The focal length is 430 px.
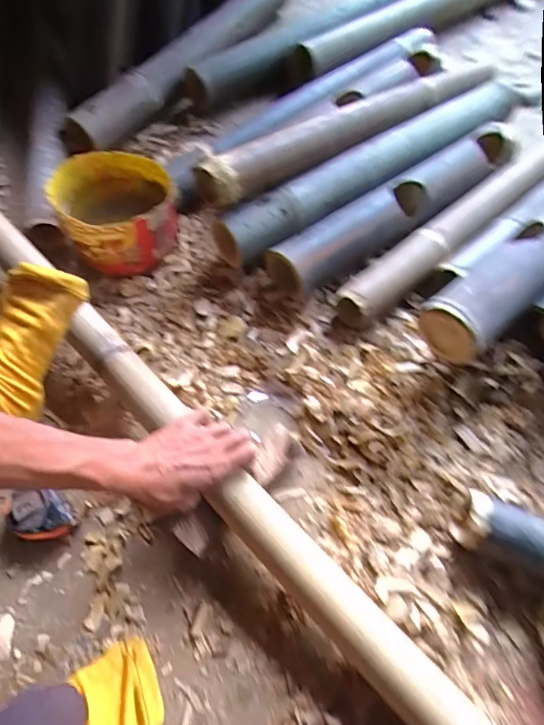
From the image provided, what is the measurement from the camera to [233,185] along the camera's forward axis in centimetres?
52.7

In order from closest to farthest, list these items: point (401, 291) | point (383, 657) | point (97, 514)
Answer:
1. point (383, 657)
2. point (97, 514)
3. point (401, 291)

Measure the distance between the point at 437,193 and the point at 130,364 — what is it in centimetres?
46.3

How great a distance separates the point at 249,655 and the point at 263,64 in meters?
0.808

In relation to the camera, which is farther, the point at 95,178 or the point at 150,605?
the point at 95,178

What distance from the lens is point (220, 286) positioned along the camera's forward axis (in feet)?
1.995

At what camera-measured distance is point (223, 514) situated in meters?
0.427

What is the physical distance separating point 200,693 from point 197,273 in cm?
49.1

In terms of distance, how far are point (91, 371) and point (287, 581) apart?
339 mm

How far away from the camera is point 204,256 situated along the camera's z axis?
63.2 cm

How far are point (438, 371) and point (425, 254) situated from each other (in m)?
0.154

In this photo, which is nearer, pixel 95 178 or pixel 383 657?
pixel 383 657

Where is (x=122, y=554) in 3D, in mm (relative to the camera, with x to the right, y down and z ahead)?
(-160, 206, 465)

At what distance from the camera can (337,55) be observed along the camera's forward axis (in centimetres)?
68.2

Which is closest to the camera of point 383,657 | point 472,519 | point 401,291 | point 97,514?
point 383,657

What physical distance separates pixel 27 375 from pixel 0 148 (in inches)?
18.76

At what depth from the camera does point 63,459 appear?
33.4 cm

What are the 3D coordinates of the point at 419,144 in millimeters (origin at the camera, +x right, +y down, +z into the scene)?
(218, -324, 642)

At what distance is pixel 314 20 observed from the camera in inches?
28.72

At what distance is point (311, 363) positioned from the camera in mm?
545

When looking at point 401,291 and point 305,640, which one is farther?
point 401,291

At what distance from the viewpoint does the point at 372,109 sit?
61.6 centimetres

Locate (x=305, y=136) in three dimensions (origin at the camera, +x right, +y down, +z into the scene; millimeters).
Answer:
(44, -296, 567)
